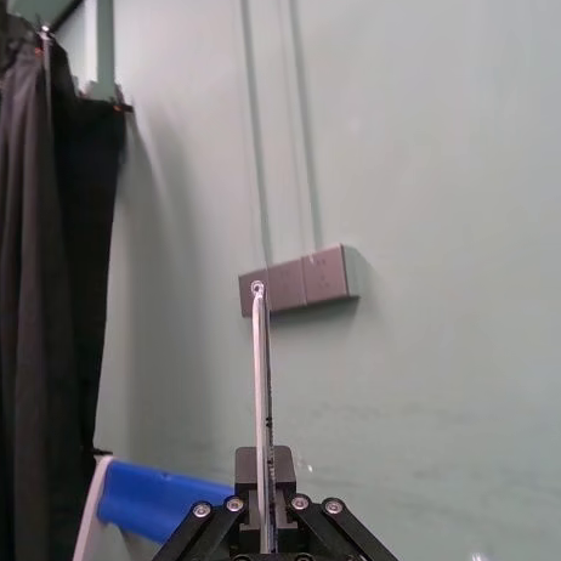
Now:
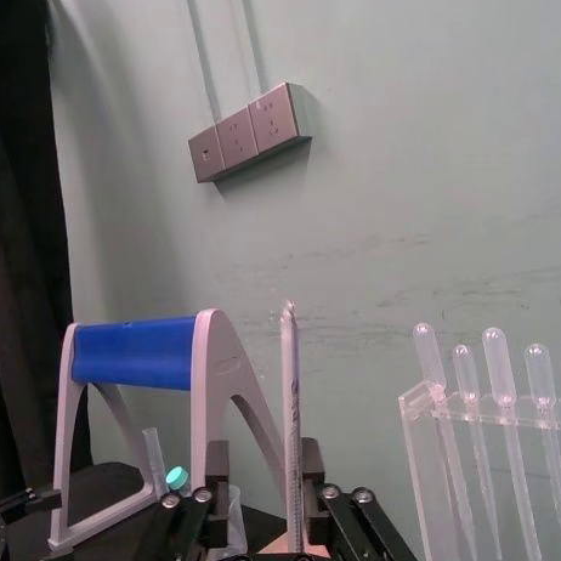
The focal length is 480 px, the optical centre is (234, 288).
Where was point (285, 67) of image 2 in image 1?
[341, 229]
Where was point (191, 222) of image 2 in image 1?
[229, 351]
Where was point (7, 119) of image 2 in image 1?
[71, 227]
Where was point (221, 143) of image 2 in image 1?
[270, 286]
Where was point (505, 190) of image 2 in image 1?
[552, 386]
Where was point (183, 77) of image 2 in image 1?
[241, 217]
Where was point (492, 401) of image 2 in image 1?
out of view
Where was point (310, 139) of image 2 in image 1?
[358, 298]
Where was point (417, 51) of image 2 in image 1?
[468, 240]
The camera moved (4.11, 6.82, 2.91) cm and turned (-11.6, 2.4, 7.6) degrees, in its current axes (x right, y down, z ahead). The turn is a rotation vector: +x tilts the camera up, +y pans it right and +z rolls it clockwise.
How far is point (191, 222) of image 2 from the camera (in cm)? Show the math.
Same point in image 1: (229, 351)
Lens distortion: small
With the camera's turn undone = (229, 351) rotated by (11.6, -2.4, -7.6) degrees = (211, 255)
Parallax in y = 255 - 222 = 33 px
Pixels from centre = 255 - 288 = -33 px
Depth = (focal length × move down - pixels from centre × move ahead) / parallax = (480 × 6.82 - (-33) × 2.91) / 33 = (3273.6 - (-96.03)) / 33 = 3369.63 / 33 = 102.1 cm
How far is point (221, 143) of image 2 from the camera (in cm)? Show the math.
Same point in image 1: (270, 286)
Lens distortion: small
With the camera's turn undone = (270, 286) rotated by (11.6, -2.4, -7.6) degrees = (243, 184)
Parallax in y = 184 - 143 = 41 px
Pixels from centre = 184 - 288 = -104 px
Depth = (focal length × move down - pixels from centre × move ahead) / parallax = (480 × 6.82 - (-104) × 2.91) / 41 = (3273.6 - (-302.64)) / 41 = 3576.24 / 41 = 87.2 cm
